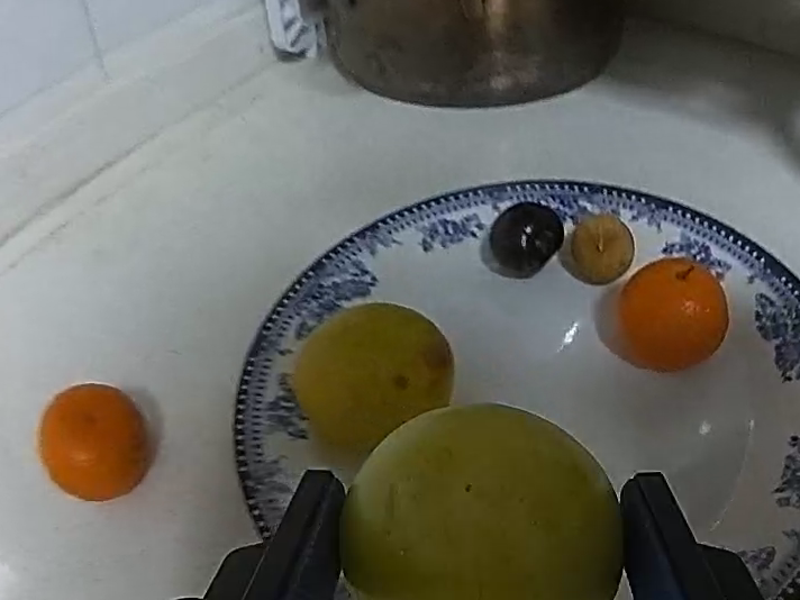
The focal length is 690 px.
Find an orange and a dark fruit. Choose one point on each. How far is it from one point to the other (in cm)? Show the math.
Orange: pixel (673, 306), depth ~ 22.4 cm
Dark fruit: pixel (524, 235), depth ~ 26.8 cm
Difference in the image plane ~ 5.5 cm
Depth difference = 26.8 - 22.4 = 4.4 cm
Total distance = sqrt(difference in the image plane**2 + depth difference**2) = sqrt(5.5**2 + 4.4**2) = 7.0 cm
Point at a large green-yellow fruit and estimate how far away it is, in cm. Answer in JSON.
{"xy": [480, 529], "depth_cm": 9.3}
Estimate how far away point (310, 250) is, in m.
0.301
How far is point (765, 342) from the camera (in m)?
0.241
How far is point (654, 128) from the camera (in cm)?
36.9
